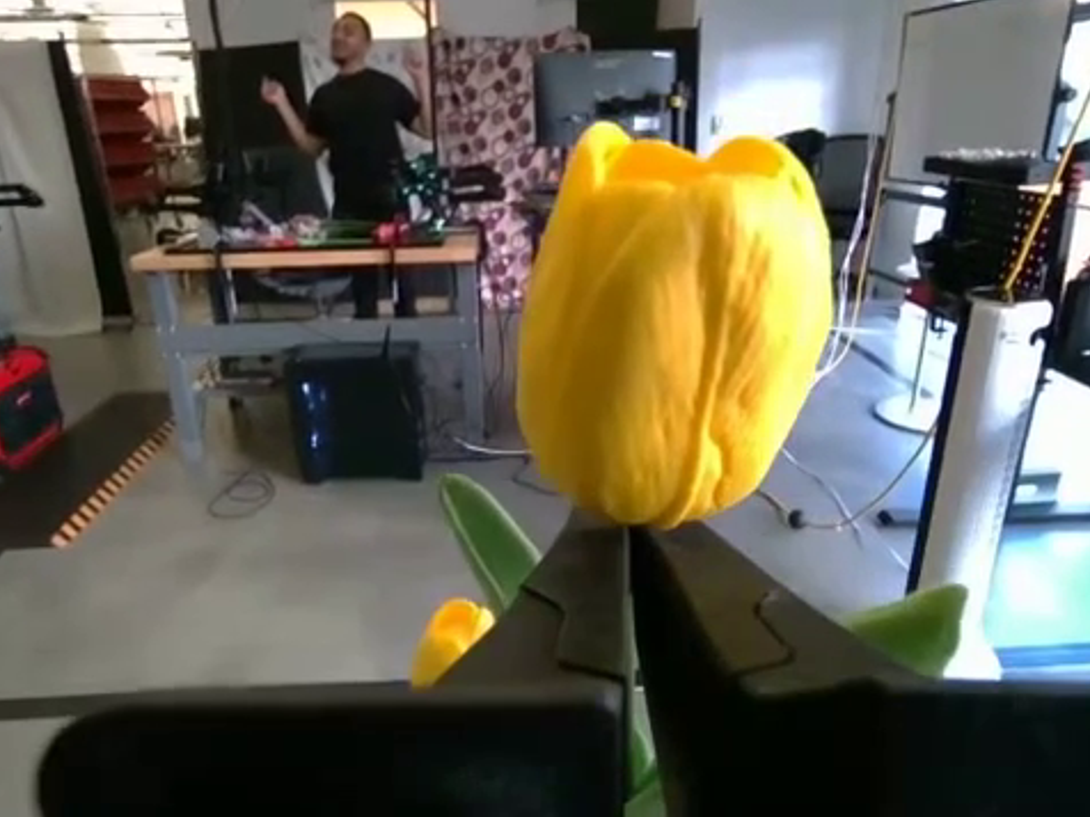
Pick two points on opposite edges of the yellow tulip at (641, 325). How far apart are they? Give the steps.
True span ≈ 3.9 cm
Edge pixels: (523, 315), (826, 343)
Apparent span = √((826 - 523)² + (343 - 315)²) = 304 px
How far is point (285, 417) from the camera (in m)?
3.33
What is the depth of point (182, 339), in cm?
277.0
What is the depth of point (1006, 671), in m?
1.74
